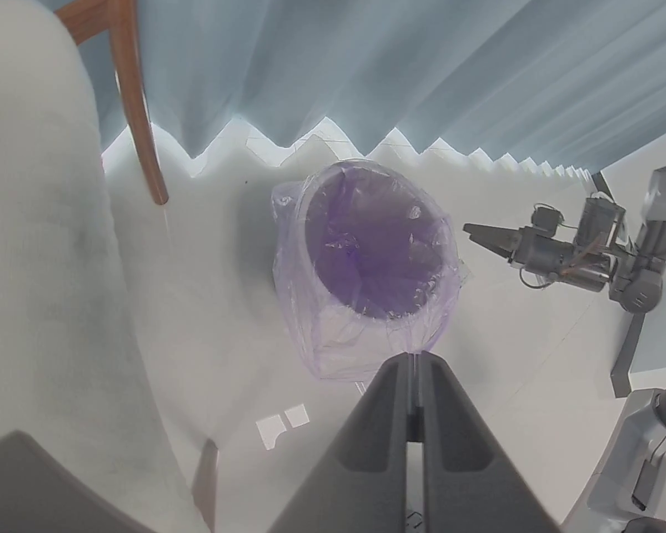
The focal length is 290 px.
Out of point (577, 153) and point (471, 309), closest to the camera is point (471, 309).
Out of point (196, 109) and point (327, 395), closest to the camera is point (196, 109).
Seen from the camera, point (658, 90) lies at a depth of 493mm.
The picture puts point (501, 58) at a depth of 438mm.
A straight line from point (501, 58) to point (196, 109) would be 622mm long.
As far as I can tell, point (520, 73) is 437mm from the camera.
